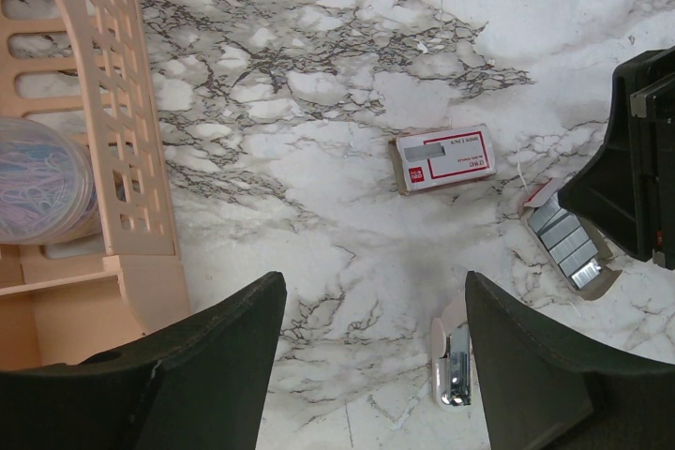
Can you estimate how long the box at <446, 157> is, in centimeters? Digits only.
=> 7.0
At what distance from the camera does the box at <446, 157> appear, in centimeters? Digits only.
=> 27.8
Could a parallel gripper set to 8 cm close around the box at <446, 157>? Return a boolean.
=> true
